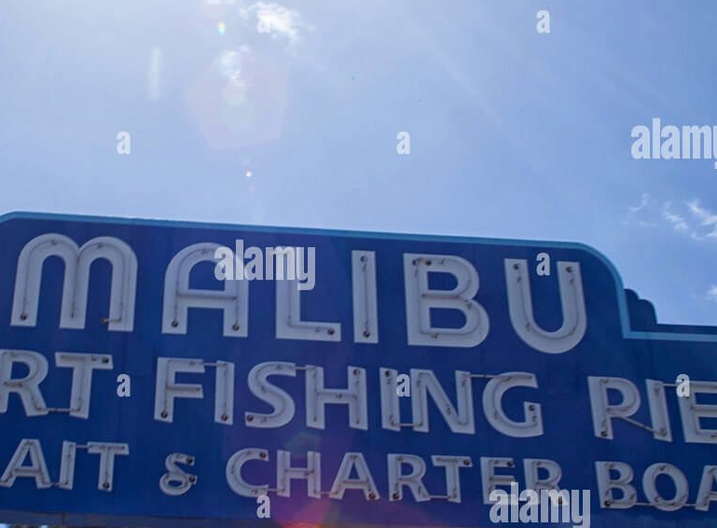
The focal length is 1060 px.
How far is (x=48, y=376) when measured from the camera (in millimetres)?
9914

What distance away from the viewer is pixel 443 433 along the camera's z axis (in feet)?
33.6

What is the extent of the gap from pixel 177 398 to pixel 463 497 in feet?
9.36

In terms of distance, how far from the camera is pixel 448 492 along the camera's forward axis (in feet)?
32.6

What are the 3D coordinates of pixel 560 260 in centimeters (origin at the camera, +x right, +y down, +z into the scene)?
(214, -3, 1151)

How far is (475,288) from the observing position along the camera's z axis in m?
11.1

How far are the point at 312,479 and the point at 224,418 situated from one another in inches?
40.4

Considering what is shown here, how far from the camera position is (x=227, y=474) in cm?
969

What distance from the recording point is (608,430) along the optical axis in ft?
34.6

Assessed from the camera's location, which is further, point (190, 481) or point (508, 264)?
point (508, 264)

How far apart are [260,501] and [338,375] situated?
1.51 meters

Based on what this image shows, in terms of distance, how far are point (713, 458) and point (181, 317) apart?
17.7 feet

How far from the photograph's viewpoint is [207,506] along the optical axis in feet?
31.3

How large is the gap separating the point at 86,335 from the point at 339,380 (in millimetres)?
2528

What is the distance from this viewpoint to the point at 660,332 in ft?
37.0

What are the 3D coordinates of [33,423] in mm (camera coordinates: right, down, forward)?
(-3042, 1486, 9677)

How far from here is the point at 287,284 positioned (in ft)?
35.5

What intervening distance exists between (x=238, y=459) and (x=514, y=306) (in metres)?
3.32

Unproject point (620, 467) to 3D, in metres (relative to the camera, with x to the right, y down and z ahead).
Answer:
(2.51, 1.96, 10.38)
